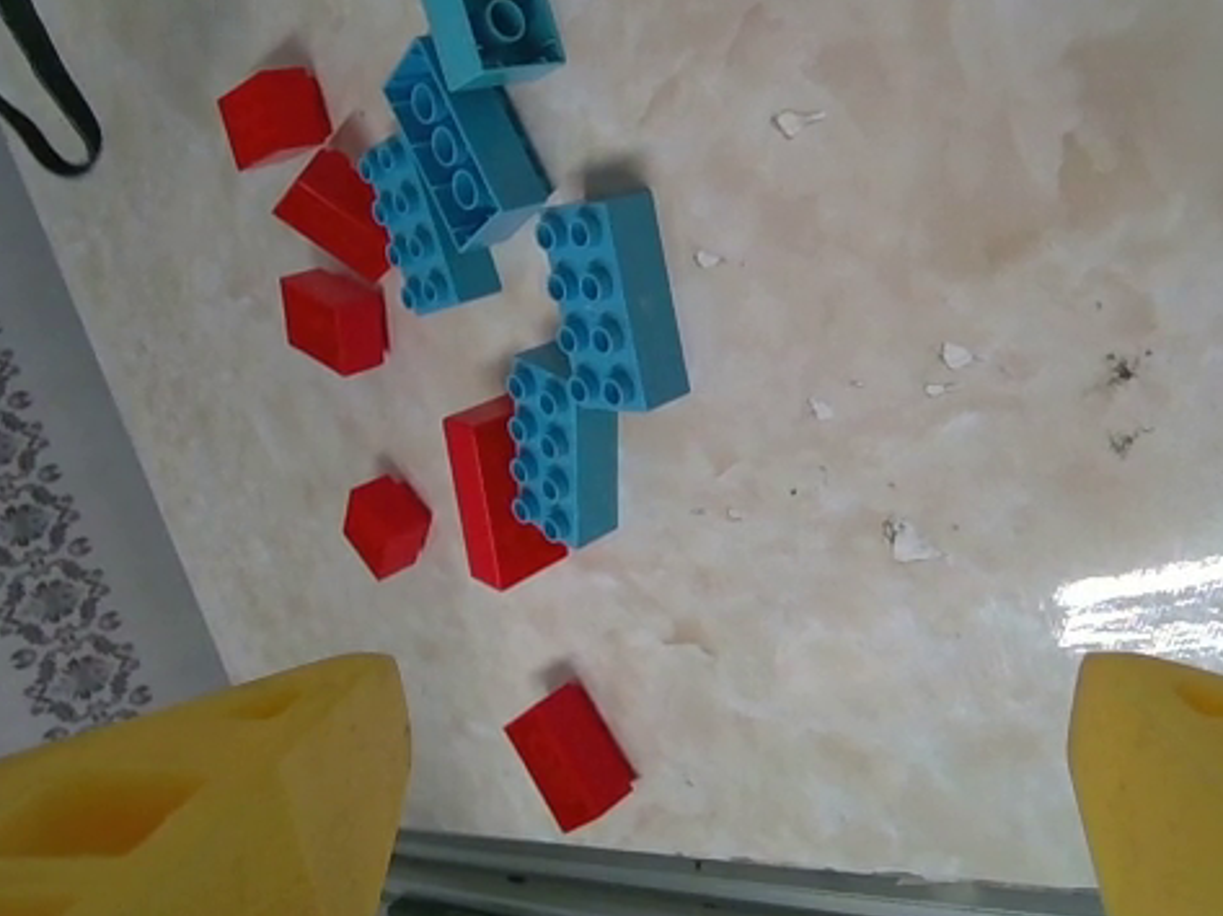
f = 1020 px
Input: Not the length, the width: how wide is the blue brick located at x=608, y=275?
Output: ~3.5 centimeters
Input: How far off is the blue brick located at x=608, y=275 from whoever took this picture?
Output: ~29.6 centimeters
